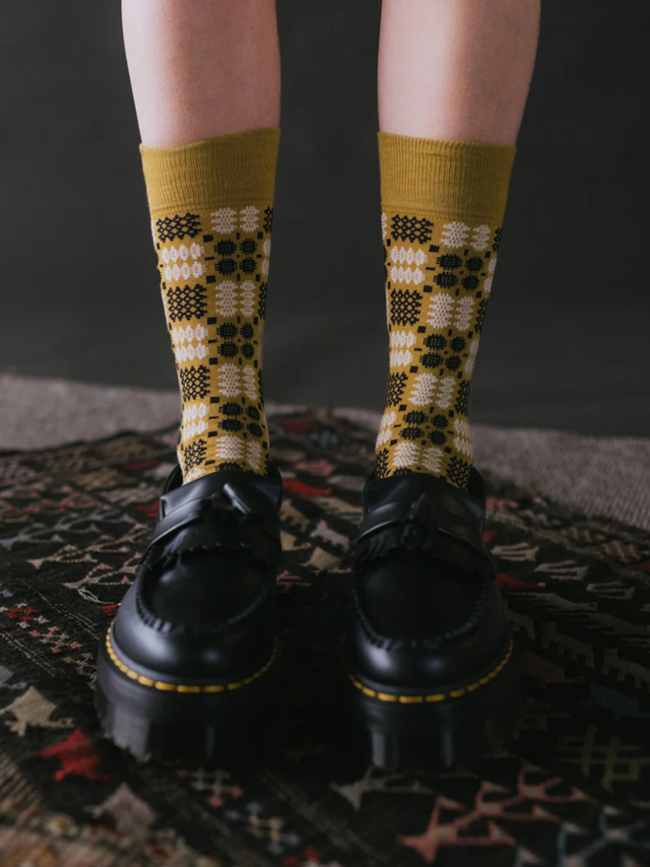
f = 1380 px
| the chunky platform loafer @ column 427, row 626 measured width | 10.0 centimeters |
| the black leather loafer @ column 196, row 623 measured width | 9.9 centimeters |
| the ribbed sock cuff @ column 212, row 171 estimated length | 9.2 centimeters |
